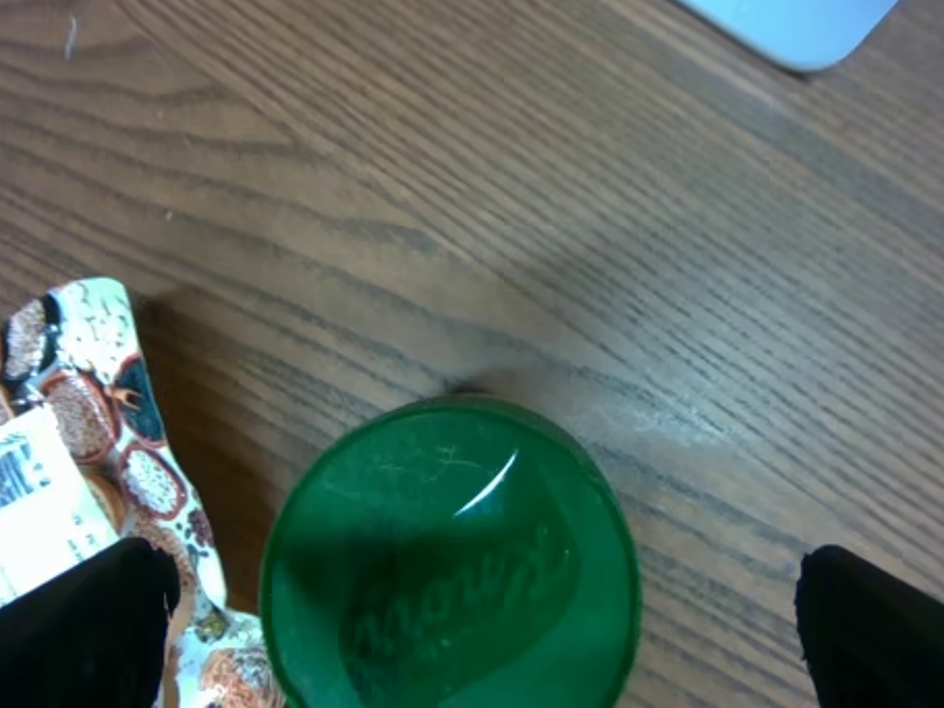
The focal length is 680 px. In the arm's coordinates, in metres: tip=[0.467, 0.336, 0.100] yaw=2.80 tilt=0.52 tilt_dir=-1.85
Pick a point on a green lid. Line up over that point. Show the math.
Green lid: pixel (451, 596)
Where the gripper would land: (501, 551)
Offset right in the image ≈ -0.008 m
Offset up in the image ≈ -0.008 m
Image right, in the arm's axes = (cos(yaw), sin(yaw)) = (cos(2.80), sin(2.80)) = (-0.942, 0.335)
Image up, in the arm's axes = (-sin(yaw), cos(yaw)) = (-0.335, -0.942)
Move = offset right × image right + offset up × image up = -0.008 × (-0.942, 0.335) + (-0.008) × (-0.335, -0.942) = (0.010, 0.005) m
Goal = tip + move = (0.467, 0.336) + (0.010, 0.005) = (0.477, 0.341) m
Distance to move = √(0.010² + 0.005²) = 0.011 m
Already lined up (within 0.02 m)? 0.011 < 0.02, so yes
